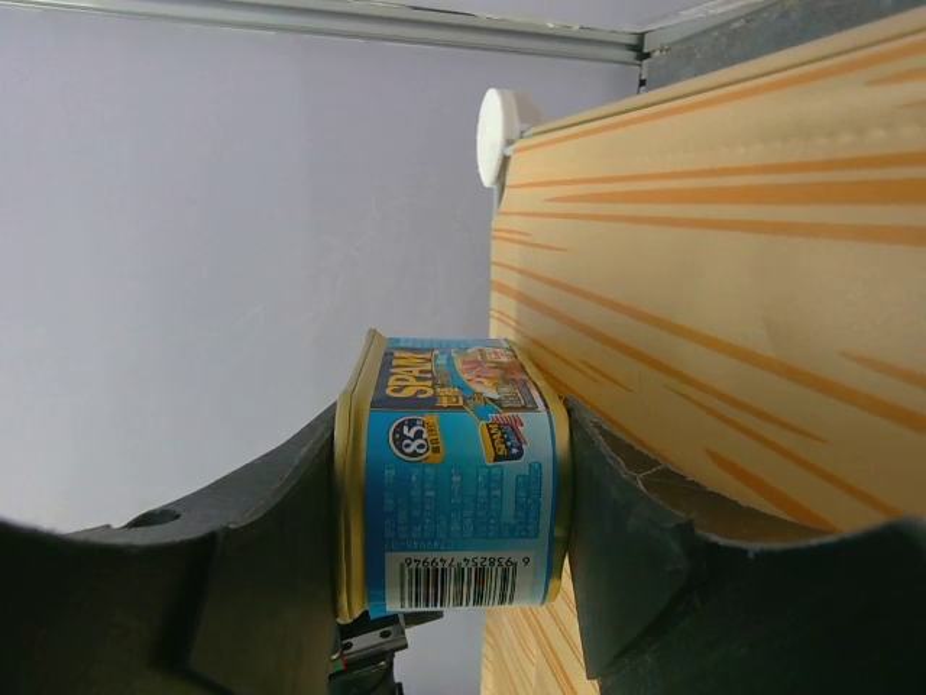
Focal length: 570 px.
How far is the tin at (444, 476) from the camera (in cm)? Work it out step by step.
Physical size ≈ 4.9 cm
Edge pixels: (334, 476), (572, 476)
Size in the image = 572 − 334 = 238 px
Depth = focal length × physical size / size in the image = 570 × 4.9 / 238 = 11.7 cm
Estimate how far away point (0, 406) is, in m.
0.635
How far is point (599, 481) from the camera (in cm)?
9.9
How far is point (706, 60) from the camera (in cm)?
55.6
